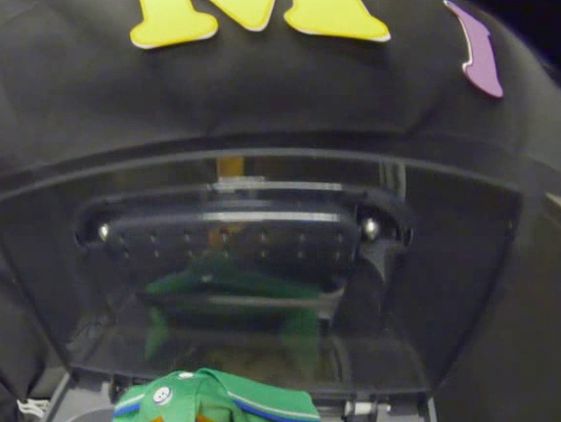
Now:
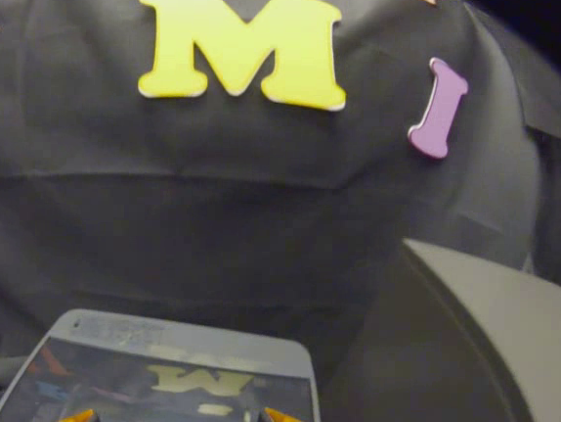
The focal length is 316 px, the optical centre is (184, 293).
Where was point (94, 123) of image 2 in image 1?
[93, 93]
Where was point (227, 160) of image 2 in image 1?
[269, 109]
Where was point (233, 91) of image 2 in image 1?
[252, 27]
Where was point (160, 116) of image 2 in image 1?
[169, 69]
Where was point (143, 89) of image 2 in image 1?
[139, 42]
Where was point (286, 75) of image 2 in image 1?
[310, 6]
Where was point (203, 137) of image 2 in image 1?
[232, 85]
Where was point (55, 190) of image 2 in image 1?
[67, 178]
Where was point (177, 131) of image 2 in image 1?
[197, 83]
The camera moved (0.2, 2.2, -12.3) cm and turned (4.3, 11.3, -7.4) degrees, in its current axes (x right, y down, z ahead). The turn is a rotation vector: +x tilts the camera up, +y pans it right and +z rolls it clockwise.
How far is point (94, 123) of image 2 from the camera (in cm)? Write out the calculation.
In image 1: (93, 93)
Lens distortion: too large to triangulate
Depth ≈ 47.8 cm
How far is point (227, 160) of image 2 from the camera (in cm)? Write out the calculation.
In image 1: (269, 109)
Lens distortion: too large to triangulate
Depth ≈ 51.4 cm
